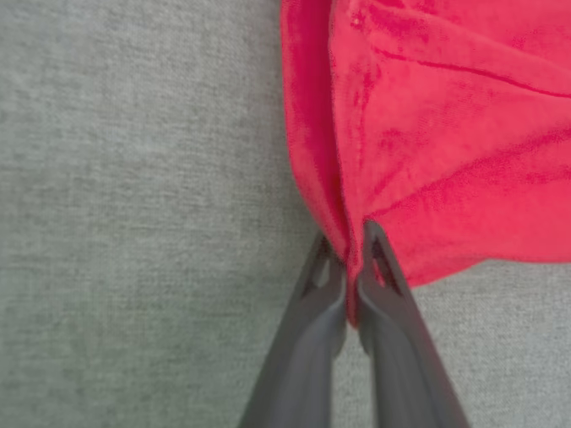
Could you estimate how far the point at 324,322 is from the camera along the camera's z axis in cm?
7.3

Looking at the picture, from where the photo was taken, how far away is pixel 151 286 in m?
0.110

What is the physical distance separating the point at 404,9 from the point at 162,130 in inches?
3.13

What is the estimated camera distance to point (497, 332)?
0.132 metres

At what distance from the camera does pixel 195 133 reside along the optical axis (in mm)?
114

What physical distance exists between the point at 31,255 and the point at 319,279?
6.7 cm

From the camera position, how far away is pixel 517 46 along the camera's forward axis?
14.3 centimetres

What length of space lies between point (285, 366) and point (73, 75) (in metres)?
0.088

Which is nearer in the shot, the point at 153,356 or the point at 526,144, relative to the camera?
the point at 153,356

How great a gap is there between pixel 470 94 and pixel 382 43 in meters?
0.034

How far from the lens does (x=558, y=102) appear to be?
5.33 inches

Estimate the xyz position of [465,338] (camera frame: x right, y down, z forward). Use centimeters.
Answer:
(5.9, 4.2, 13.0)

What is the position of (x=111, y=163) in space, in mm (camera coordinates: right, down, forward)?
(-42, -12, 109)

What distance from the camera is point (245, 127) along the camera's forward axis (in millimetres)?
116

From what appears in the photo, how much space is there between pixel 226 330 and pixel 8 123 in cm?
7.1

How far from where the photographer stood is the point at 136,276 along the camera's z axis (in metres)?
0.110

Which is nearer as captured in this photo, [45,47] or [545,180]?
[45,47]

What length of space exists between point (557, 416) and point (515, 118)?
0.111 m

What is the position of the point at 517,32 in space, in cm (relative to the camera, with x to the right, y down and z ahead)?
(8.7, -7.0, 14.3)

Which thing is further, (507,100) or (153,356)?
(507,100)

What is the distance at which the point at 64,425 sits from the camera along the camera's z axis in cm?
10.6
